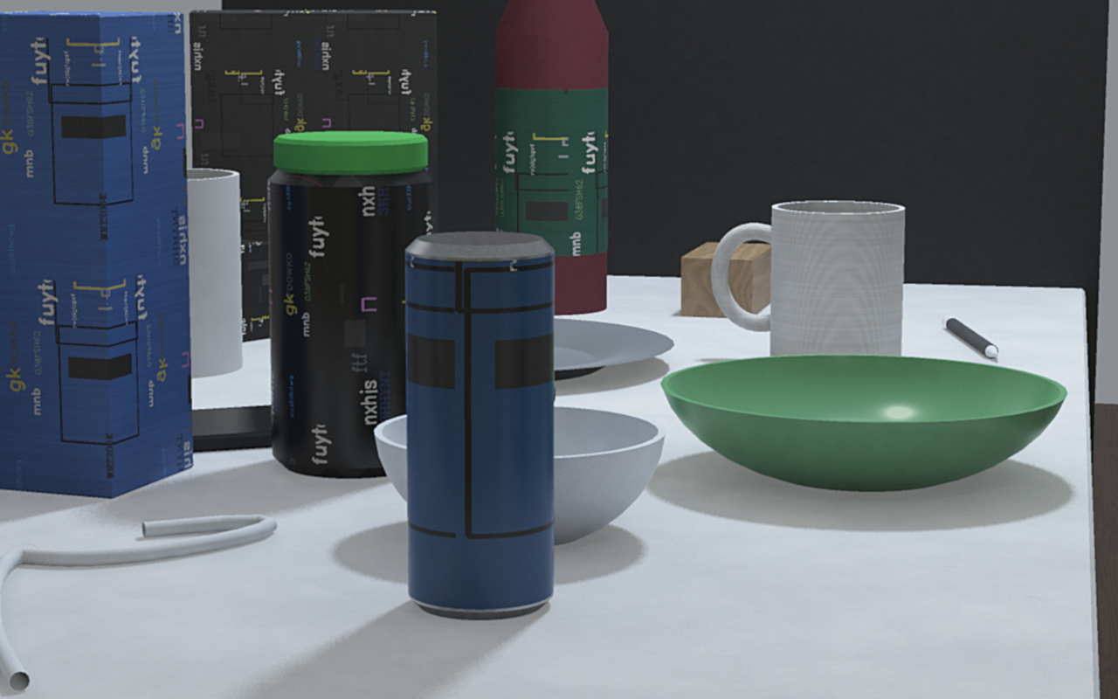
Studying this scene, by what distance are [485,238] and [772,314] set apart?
0.580m

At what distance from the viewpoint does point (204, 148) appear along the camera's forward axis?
1.594 metres

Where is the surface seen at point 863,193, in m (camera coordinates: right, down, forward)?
(0.224, -0.114, 1.801)

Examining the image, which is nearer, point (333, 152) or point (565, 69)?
point (333, 152)

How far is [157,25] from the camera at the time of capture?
108.3 centimetres

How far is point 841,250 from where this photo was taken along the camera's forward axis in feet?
4.570

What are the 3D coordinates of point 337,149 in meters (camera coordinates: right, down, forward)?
(-0.098, -0.088, 1.087)

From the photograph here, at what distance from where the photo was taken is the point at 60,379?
1069 mm

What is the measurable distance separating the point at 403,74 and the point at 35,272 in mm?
570

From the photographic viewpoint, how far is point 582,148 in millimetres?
1625

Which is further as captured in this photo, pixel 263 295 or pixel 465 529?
pixel 263 295

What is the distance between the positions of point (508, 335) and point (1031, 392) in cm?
37.8

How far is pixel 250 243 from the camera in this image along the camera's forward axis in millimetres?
1518

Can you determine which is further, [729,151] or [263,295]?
[729,151]

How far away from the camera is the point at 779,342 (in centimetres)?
142.3

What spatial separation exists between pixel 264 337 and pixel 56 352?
462 millimetres

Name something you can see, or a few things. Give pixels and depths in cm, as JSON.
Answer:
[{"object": "jar", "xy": [341, 293], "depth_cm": 109.4}]

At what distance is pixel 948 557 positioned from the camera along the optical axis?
38.09 inches
